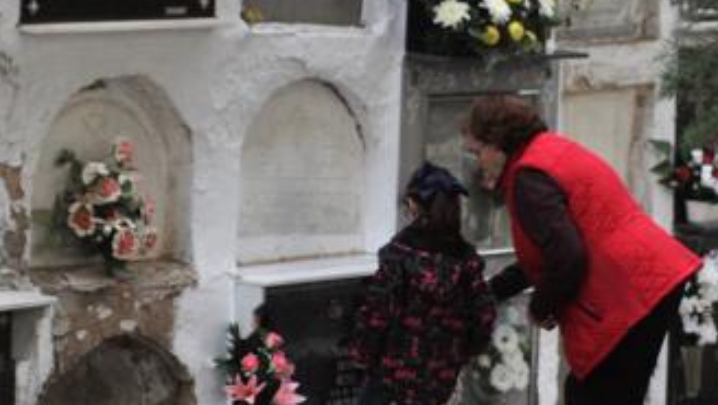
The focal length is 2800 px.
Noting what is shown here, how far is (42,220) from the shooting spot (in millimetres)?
10205

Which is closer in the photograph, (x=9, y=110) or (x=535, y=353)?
(x=9, y=110)

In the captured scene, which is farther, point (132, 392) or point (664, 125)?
point (664, 125)

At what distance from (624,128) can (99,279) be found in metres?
3.49

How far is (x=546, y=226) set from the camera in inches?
357

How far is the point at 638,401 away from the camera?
9.26m

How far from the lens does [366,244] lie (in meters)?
11.5

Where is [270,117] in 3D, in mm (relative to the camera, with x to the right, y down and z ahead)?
(-352, -339, 11104)

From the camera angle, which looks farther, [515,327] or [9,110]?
[515,327]

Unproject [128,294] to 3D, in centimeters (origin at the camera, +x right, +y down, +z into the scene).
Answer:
(-85, 34, 1036)

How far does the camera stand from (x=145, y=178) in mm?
10574

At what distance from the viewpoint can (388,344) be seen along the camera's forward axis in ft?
31.5

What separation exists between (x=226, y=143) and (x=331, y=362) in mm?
991

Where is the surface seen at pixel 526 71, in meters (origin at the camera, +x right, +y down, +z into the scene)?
(0.72, -0.56, 11.99)

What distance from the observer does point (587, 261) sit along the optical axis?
9095mm

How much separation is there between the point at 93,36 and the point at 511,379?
296cm

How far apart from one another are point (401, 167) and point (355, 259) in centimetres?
47

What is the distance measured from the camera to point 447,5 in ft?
36.7

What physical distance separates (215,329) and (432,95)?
5.12ft

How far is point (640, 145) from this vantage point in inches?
510

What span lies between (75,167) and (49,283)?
444 mm
